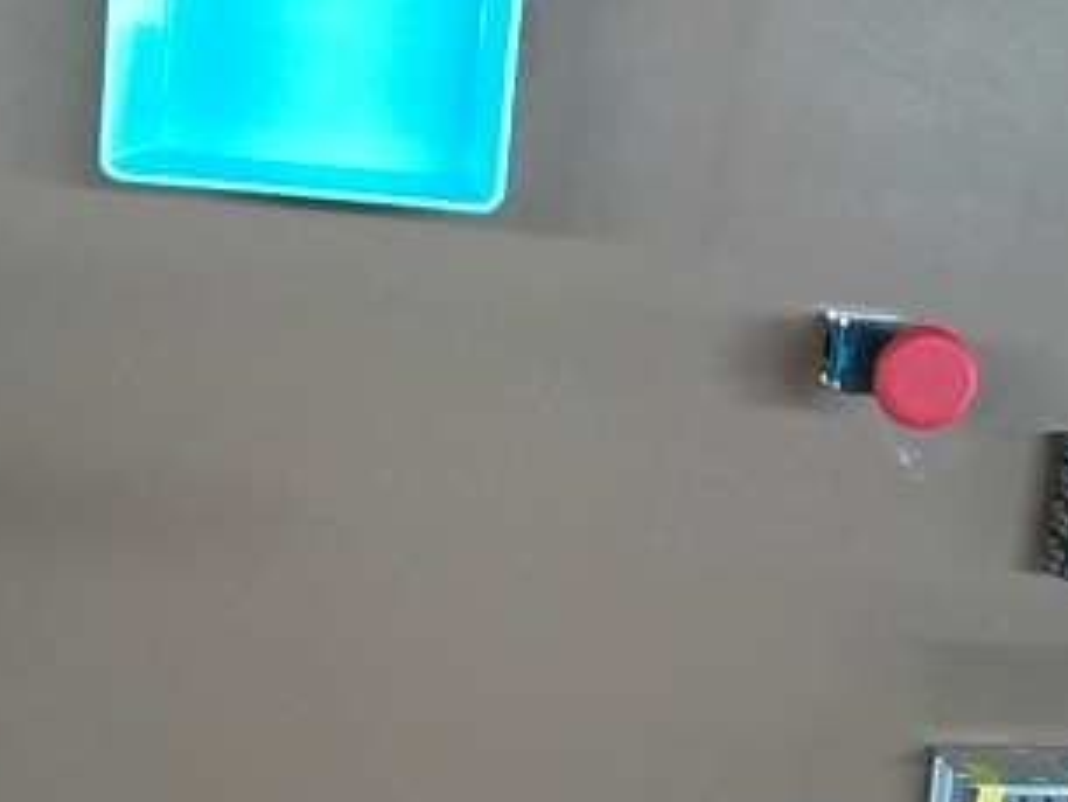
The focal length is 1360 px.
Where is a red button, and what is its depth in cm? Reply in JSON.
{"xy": [926, 365], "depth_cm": 50.7}
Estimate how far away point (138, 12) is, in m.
0.512
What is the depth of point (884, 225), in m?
0.570
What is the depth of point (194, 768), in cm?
60.0
